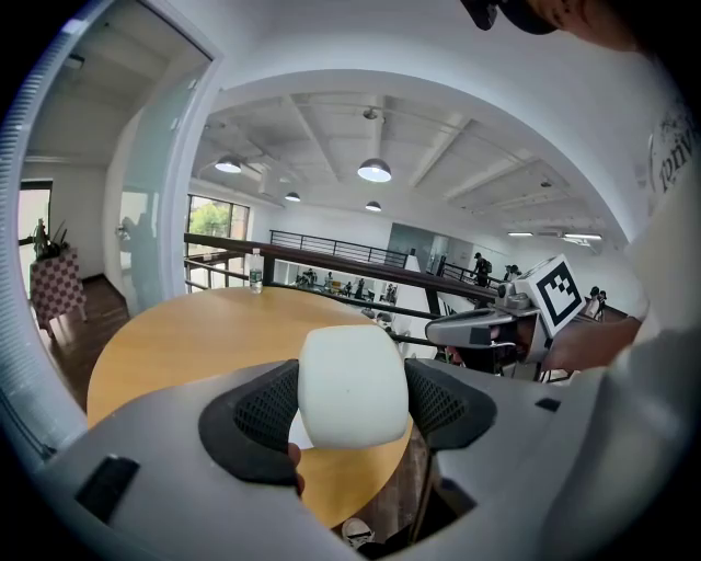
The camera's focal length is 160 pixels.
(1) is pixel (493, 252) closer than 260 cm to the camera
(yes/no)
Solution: no
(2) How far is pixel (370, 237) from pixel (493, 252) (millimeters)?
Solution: 5656 mm
